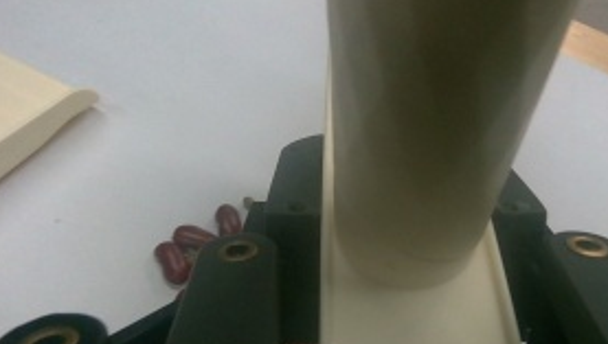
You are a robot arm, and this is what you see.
Distance of pixel 374,53 from the lens, in centimeters? Digits only.
5.1
Distance of the brush handle at 424,115 from the lens, in centimeters? Digits only.
5.4
Distance of pixel 246,97 from the lens, in centimeters? Digits only.
21.8
Distance of pixel 367,231 from the lens, in centimeters? Digits only.
7.2
